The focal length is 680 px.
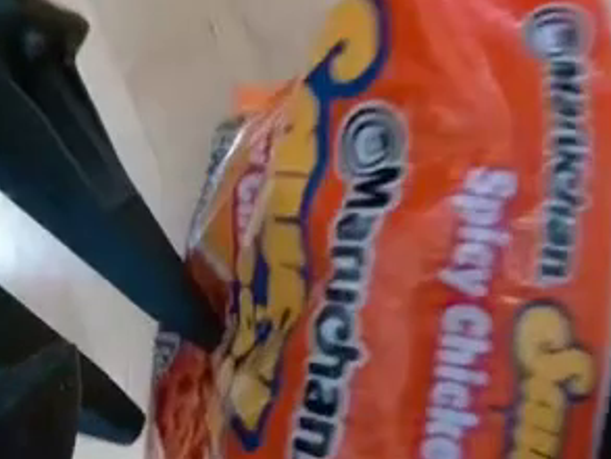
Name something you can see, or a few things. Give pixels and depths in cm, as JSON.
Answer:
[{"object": "packet", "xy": [411, 297], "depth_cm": 8.5}]

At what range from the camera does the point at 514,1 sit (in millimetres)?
89

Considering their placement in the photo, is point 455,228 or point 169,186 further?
point 169,186

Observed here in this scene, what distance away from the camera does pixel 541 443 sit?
78 mm

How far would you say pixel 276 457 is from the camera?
0.09m

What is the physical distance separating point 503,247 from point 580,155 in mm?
13

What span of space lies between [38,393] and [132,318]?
0.377 ft

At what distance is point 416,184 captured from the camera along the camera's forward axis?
8.8 cm

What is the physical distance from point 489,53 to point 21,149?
8.2 cm

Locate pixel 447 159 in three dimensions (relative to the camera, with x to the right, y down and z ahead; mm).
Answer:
(17, -9, 87)

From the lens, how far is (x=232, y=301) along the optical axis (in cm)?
12.3

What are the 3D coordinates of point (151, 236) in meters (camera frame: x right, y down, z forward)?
(-0.030, 0.001, 0.128)

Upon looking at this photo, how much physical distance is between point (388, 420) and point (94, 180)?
0.07 metres

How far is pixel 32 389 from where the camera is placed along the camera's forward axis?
8.0cm

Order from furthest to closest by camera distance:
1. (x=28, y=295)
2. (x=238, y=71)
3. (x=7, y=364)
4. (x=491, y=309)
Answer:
(x=28, y=295) → (x=238, y=71) → (x=7, y=364) → (x=491, y=309)

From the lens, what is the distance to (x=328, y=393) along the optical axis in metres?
0.09

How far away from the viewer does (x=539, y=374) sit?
0.08 metres

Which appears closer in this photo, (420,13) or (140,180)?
(420,13)
